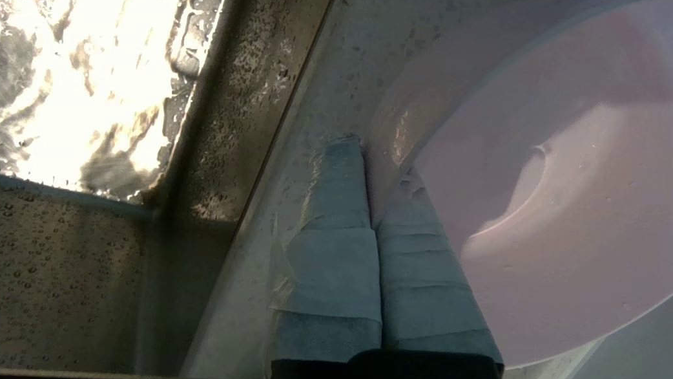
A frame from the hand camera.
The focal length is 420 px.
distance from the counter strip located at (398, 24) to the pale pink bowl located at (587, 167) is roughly 9.4 cm
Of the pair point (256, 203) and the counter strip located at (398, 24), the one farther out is point (256, 203).
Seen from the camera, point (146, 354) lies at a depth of 26.1 cm.
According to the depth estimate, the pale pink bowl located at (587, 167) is 16.8 cm from the camera.
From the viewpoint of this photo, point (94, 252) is 31.7 cm away.
